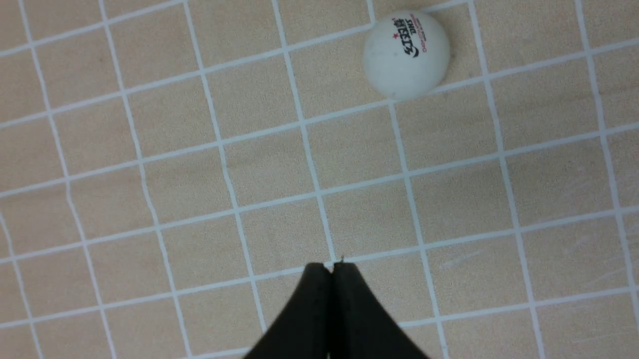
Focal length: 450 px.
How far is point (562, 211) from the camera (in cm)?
22.5
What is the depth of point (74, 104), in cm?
25.7
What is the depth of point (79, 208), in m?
0.263
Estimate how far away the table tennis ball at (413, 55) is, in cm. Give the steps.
True size ≈ 3.8 cm
Edge pixels: (363, 55), (449, 55)
Apparent size = 449 - 363 = 86 px
Depth = focal length * true size / apparent size = 450 * 3.8 / 86 = 19.9 cm
